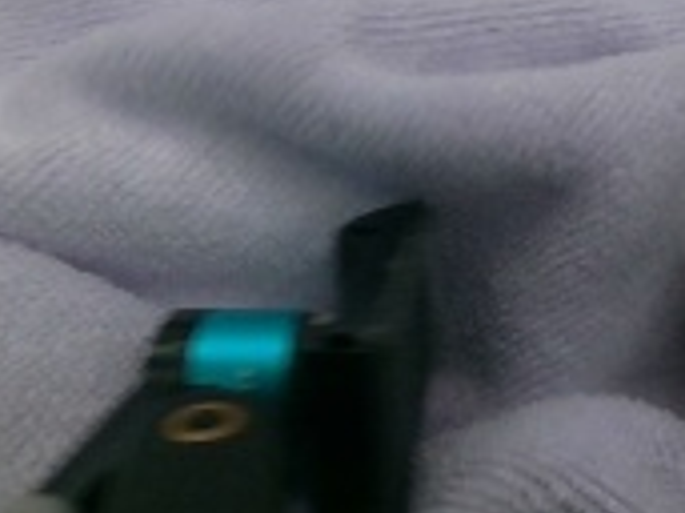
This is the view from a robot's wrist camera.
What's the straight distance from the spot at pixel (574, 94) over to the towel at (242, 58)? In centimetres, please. approx 3.6 centimetres
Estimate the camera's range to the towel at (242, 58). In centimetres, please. Looks like 9.7 centimetres.
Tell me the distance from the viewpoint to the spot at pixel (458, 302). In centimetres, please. Maybe 9.6 centimetres.
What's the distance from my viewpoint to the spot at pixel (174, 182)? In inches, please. Somewhere near 3.9 inches.
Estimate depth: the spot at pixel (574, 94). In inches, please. About 3.5 inches.
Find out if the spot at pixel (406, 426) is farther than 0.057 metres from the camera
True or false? true
